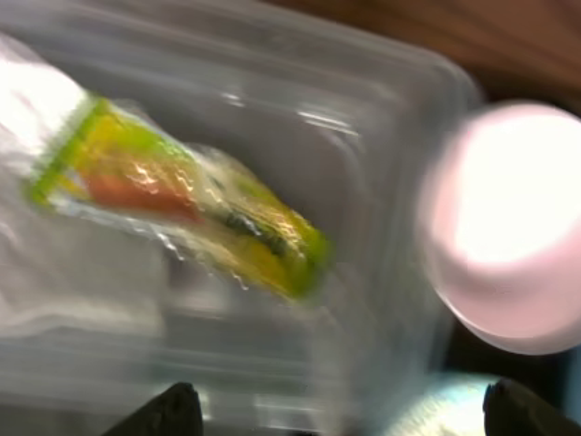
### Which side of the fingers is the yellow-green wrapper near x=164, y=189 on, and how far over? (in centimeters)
left 8.3 cm

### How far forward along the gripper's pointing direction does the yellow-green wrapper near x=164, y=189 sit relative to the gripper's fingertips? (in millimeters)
~132 mm

